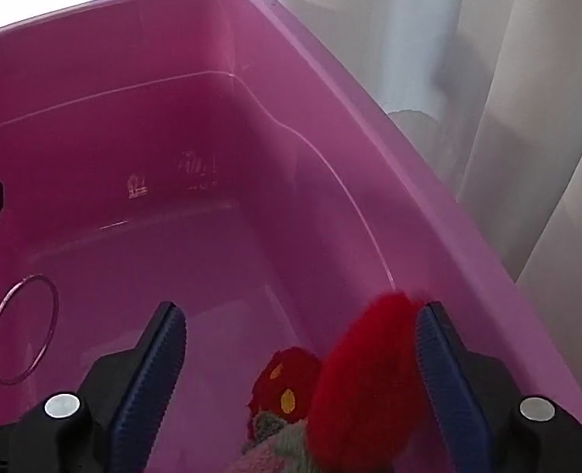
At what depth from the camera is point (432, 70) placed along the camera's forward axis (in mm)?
319

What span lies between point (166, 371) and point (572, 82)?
185mm

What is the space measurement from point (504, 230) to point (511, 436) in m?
0.186

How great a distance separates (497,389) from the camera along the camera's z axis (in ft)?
0.273

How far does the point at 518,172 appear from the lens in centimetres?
21.2

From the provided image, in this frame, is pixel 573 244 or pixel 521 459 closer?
pixel 521 459

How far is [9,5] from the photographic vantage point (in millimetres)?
272

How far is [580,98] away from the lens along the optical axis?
0.562 feet

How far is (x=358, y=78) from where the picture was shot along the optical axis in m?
0.308

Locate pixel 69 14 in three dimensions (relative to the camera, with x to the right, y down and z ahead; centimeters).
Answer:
(-11.7, -11.3, 21.1)

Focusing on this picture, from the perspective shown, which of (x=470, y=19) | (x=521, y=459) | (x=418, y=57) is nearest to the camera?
(x=521, y=459)

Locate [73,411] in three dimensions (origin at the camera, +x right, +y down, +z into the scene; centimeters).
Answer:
(-3.8, 3.1, 7.4)

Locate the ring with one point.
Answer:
(24, 331)

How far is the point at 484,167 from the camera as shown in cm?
22.5

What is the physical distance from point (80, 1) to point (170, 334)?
26.2cm

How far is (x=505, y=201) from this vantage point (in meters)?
0.227

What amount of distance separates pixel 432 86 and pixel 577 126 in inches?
6.28
